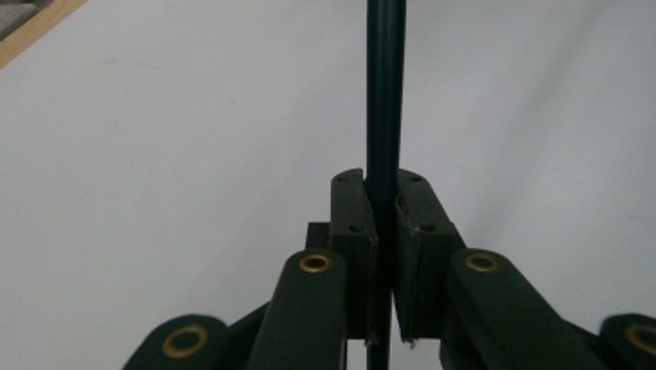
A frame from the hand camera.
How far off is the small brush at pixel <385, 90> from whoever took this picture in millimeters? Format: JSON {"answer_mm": 75}
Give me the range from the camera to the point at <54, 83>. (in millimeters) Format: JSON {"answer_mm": 297}
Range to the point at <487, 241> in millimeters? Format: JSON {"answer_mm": 165}
